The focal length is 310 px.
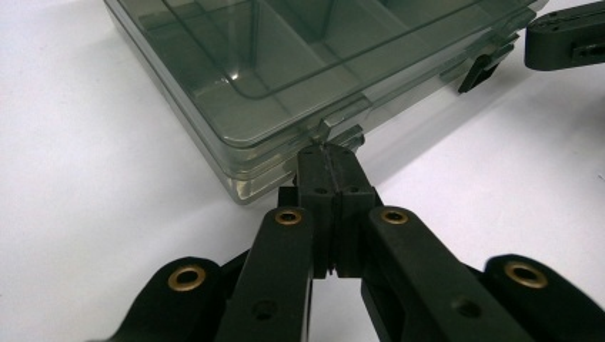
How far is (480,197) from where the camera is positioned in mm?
149

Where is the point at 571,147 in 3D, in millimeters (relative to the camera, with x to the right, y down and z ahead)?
(156, -13, 177)

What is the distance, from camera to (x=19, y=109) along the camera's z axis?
131mm

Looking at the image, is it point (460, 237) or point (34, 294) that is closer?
point (34, 294)

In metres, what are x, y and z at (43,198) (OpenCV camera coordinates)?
(-0.097, 0.011, 0.116)

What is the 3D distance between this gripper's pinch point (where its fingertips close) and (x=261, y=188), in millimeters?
26

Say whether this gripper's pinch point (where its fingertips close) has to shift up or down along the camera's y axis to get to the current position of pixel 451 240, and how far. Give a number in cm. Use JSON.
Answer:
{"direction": "down", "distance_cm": 2.4}

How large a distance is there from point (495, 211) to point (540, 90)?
0.350 ft

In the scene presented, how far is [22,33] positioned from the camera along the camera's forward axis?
15.1 cm

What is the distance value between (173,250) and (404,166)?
109 mm

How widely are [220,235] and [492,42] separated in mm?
157

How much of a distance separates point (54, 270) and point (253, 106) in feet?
0.293

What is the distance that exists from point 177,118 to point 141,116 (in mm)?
16

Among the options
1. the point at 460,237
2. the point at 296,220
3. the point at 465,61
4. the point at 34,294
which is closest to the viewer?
the point at 296,220

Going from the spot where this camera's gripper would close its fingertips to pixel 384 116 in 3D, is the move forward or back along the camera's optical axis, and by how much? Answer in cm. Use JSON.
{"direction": "forward", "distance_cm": 3.7}

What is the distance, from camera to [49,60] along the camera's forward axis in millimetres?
146

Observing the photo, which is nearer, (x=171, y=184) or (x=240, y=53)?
(x=171, y=184)

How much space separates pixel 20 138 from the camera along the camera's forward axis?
0.125 meters

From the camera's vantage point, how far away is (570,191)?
0.528ft

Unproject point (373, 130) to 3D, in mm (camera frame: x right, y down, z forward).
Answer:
(37, -20, 157)

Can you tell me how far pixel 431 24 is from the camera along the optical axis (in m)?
0.125

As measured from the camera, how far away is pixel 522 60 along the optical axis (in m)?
0.209

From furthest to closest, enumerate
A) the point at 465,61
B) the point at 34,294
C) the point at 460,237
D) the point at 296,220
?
the point at 465,61
the point at 460,237
the point at 34,294
the point at 296,220

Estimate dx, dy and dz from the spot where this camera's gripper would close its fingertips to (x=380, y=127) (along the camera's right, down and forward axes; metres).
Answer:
(0.030, -0.029, 0.047)

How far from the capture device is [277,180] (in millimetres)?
115

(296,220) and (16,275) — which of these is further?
(16,275)
